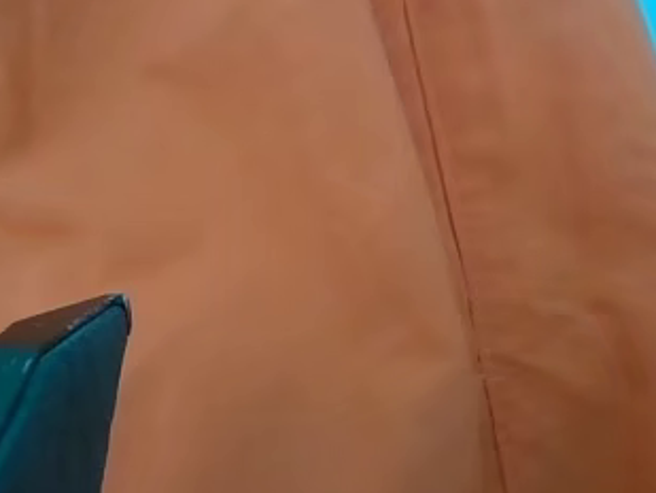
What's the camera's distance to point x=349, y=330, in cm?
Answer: Approx. 12.3 centimetres.
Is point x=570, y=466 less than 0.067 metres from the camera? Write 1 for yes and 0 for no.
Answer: 0
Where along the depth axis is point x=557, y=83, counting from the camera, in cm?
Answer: Approx. 14.8 centimetres.
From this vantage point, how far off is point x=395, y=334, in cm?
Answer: Approx. 12.2 centimetres.
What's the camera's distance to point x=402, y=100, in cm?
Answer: Approx. 15.0 centimetres.
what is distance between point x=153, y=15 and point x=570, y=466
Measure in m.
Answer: Approx. 0.113 metres.
